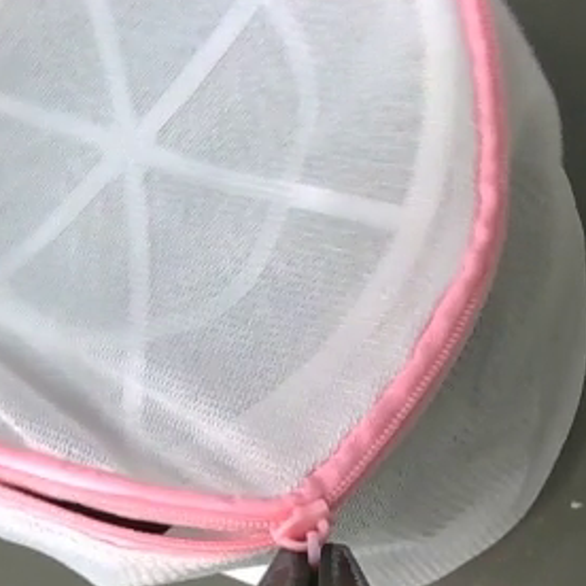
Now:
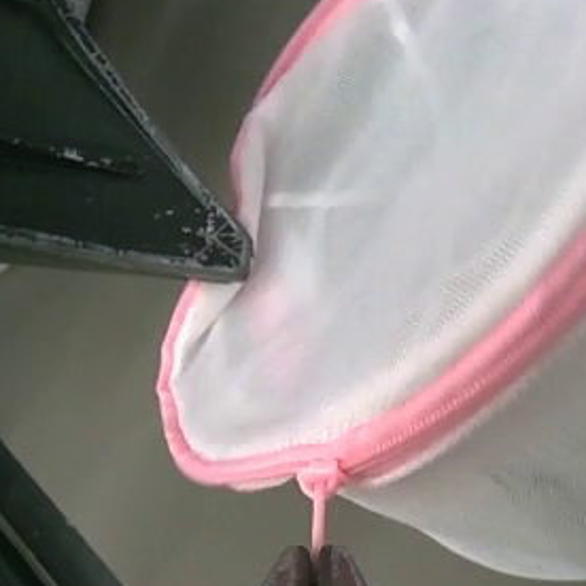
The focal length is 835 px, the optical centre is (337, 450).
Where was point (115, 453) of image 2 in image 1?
out of view
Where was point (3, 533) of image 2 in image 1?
out of view
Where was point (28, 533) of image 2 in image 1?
out of view
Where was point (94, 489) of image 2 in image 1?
out of view
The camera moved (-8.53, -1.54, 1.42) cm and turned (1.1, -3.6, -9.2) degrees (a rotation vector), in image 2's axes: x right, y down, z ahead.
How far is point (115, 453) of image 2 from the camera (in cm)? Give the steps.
Same point in image 1: out of view, so can't triangulate
Depth ≈ 36.8 cm
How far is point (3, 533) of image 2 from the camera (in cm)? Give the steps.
Same point in image 1: out of view, so can't triangulate
Depth ≈ 40.1 cm
